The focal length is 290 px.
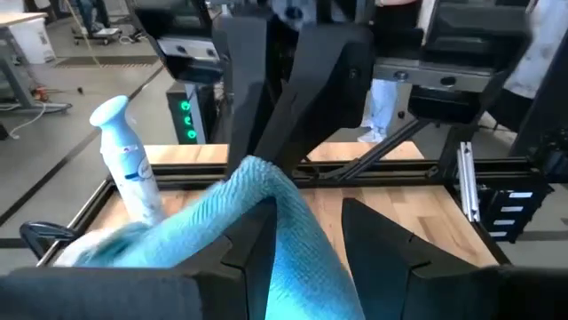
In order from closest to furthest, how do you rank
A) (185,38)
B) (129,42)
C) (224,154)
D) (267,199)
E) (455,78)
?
(267,199)
(455,78)
(185,38)
(224,154)
(129,42)

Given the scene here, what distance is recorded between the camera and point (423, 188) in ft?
2.038

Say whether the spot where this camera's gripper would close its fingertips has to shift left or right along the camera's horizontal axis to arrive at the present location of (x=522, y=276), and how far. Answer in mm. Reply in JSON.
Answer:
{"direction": "right", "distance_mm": 19}

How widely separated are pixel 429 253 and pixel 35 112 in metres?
3.830

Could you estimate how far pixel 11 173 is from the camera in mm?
2062

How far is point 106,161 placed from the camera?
1.487 feet

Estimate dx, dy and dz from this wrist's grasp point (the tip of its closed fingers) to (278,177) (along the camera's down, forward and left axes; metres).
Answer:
(-0.014, 0.000, 0.013)

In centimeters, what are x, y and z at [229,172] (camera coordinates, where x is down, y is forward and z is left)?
(0.4, 11.0, 2.2)

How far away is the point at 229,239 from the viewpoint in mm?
71

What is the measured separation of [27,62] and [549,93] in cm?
533.8

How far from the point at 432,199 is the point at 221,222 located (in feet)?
1.939

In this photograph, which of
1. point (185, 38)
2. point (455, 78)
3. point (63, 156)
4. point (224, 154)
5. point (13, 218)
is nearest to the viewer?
point (455, 78)

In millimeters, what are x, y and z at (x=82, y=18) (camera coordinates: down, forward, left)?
(-2282, 4491, 3210)

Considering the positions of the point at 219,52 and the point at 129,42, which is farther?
the point at 129,42

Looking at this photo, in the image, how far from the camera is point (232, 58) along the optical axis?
4.99 inches

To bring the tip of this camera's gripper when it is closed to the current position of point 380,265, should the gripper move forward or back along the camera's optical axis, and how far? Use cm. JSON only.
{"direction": "back", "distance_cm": 3.7}

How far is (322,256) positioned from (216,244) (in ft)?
0.192

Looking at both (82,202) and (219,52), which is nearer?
(219,52)

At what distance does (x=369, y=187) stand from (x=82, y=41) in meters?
5.752

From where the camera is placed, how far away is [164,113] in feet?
9.159

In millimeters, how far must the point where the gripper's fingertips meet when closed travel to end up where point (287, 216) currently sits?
10

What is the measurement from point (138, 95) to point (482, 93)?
3519 mm

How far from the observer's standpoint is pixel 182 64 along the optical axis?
18.6 cm

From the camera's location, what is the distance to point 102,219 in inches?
21.87

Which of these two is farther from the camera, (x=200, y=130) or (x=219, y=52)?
(x=200, y=130)

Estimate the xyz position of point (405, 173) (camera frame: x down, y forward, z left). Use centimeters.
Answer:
(2.4, 63.9, -26.5)

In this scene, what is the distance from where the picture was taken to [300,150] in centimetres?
12.3
